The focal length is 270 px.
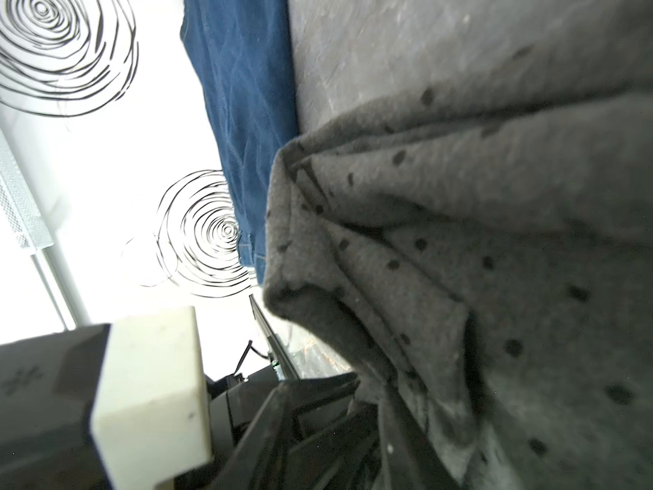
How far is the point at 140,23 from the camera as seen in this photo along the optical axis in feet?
1.973

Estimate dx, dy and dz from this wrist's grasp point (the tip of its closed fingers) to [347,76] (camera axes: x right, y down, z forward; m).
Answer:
(0.007, -0.128, 0.039)

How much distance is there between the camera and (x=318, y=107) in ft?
0.550

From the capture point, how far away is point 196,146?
2.272 feet

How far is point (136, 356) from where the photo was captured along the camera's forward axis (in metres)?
0.074

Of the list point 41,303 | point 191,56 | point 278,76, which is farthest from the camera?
point 41,303

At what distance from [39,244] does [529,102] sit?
2.606 feet

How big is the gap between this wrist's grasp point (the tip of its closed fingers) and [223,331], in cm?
78.6

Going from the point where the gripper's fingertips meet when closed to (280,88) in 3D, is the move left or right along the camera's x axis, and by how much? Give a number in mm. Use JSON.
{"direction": "left", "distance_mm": 35}

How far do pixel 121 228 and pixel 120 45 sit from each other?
37.1 cm

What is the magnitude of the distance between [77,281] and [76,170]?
232 millimetres

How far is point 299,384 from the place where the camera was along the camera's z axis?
13.3cm

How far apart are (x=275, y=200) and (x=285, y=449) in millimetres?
81

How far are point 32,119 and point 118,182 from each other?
6.76 inches

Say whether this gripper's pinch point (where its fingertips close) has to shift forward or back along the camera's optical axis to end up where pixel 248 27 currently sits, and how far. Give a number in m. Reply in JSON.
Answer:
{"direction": "forward", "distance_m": 0.101}

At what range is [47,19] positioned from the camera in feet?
1.813

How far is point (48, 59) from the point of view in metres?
0.564

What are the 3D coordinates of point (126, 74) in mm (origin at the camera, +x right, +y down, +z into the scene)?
(-439, -350, 614)

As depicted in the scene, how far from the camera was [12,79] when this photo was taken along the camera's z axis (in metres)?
0.547

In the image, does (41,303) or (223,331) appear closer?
(41,303)

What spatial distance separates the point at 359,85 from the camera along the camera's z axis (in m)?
0.127

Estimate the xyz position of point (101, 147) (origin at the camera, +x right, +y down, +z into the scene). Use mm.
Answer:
(-499, -203, 624)

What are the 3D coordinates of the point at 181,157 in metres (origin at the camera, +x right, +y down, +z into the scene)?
(-0.356, -0.201, 0.687)

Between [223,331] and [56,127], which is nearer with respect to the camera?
[56,127]

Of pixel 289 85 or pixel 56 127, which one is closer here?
pixel 289 85

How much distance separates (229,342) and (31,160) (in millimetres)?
584

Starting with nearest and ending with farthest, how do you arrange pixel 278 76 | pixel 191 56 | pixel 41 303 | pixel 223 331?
1. pixel 278 76
2. pixel 191 56
3. pixel 41 303
4. pixel 223 331
